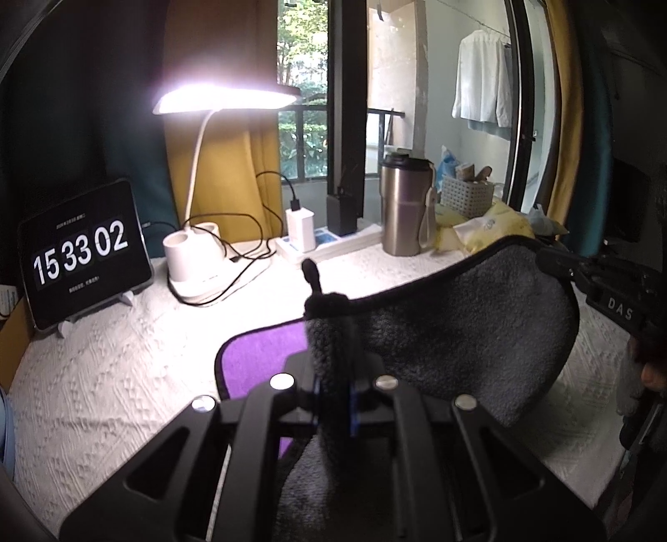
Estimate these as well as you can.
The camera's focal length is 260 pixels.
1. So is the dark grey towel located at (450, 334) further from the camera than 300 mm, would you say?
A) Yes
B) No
B
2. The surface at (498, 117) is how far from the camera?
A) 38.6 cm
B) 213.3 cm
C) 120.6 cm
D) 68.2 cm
C
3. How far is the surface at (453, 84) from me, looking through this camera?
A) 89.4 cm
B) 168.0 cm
B
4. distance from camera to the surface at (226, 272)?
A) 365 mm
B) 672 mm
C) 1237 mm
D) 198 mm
A
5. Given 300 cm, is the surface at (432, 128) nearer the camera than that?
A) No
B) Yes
B
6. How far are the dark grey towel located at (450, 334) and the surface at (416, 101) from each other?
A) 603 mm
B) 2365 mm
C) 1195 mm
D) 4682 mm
B
